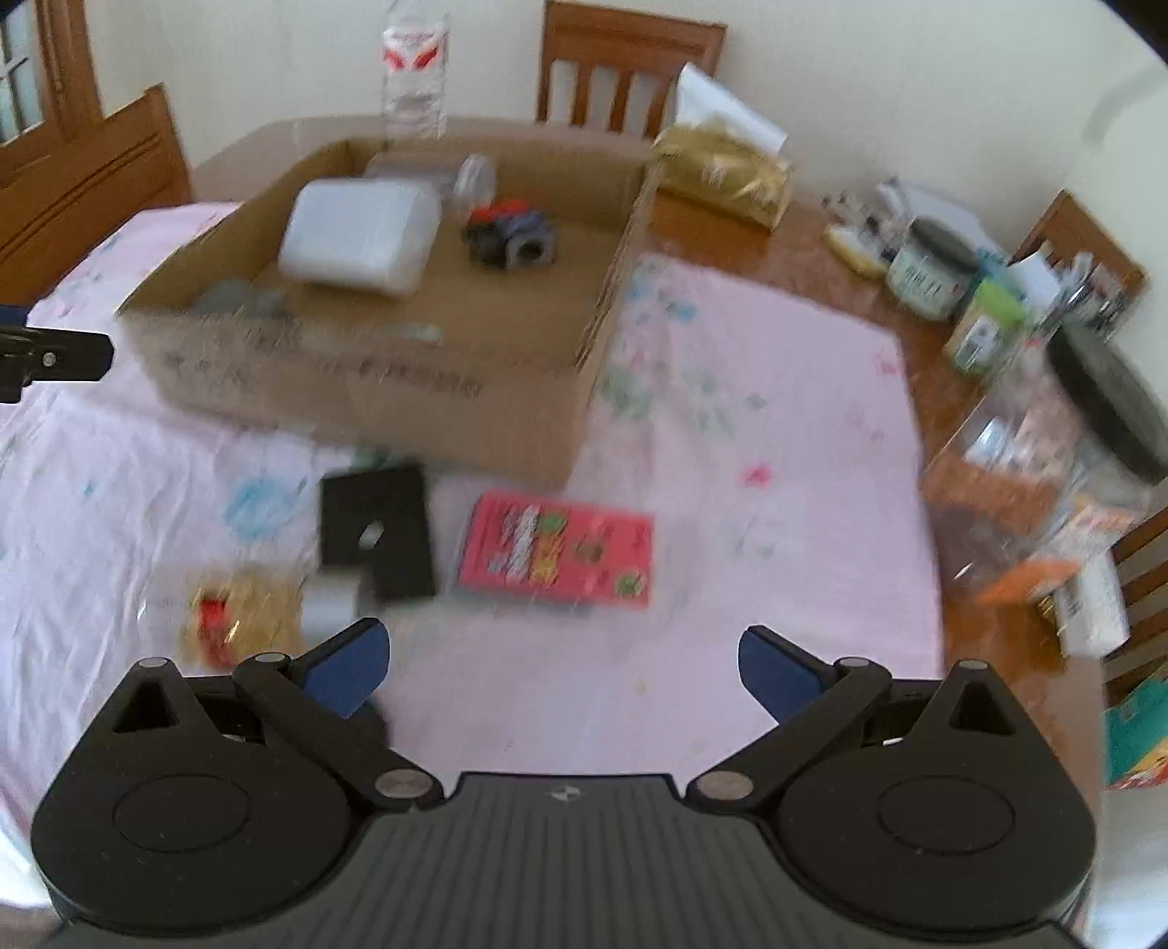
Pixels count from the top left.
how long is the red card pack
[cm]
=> About 7.7 cm
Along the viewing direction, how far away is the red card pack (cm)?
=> About 22.4 cm
